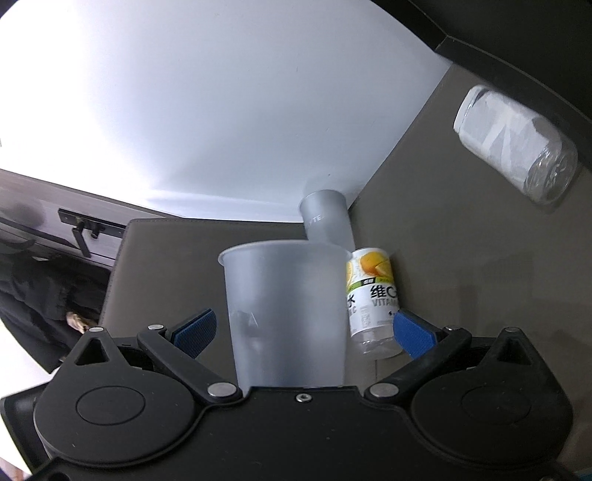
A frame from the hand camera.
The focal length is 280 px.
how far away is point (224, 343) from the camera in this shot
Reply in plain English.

In camera coordinates, point (224, 343) has a depth of 36.8 cm.

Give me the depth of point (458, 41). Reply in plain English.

Seen from the camera, point (458, 41) lies at a depth of 23.5 cm.

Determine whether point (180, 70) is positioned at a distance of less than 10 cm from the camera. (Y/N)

N.

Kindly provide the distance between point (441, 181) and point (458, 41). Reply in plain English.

Point (441, 181) and point (458, 41) are 19.5 cm apart.

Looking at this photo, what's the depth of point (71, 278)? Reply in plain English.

The distance from the camera to point (71, 278) is 60.9 cm.

